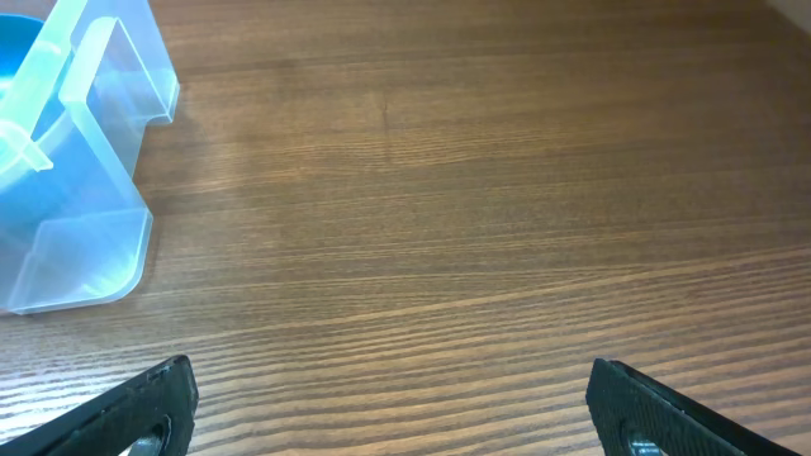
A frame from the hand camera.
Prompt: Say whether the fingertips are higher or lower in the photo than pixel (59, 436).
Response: Higher

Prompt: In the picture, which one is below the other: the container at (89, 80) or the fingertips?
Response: The fingertips

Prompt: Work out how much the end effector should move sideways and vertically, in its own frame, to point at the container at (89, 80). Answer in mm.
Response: Left: 180 millimeters; up: 51 millimeters

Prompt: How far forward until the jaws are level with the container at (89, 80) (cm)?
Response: About 17.4 centimeters

